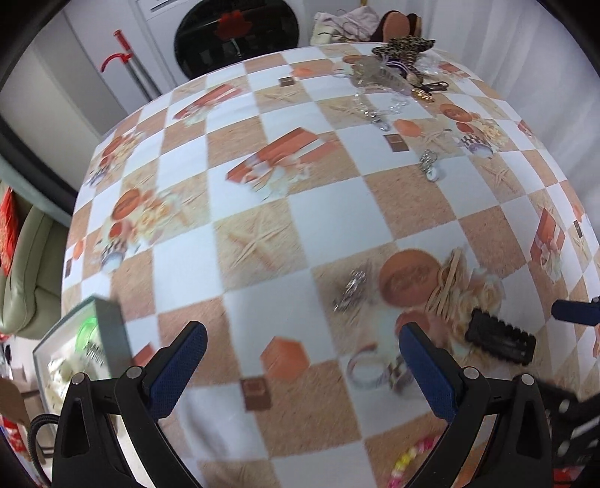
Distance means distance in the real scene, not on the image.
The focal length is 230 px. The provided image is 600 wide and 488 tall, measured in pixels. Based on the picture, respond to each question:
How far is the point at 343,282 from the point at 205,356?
11.3cm

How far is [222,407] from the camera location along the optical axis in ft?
0.436

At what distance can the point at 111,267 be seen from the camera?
0.597ft

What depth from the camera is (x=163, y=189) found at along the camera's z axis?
0.675 ft

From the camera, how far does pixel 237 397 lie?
0.443ft

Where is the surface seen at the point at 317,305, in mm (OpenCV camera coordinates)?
(10, 33, 153)

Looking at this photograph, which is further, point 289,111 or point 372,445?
point 289,111

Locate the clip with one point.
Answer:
[501,339]

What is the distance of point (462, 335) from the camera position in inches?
5.22

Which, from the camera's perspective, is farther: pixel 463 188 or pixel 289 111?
pixel 289 111

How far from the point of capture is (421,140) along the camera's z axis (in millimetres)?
196

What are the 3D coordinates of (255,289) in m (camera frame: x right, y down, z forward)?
(-0.033, 0.024, 0.160)

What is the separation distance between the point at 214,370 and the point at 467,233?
0.226 meters

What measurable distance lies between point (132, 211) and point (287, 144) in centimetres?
18.3

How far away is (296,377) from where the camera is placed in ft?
0.451

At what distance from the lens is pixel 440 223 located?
6.43 inches

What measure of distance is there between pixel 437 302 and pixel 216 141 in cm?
26.1

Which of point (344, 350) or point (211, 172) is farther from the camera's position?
point (211, 172)
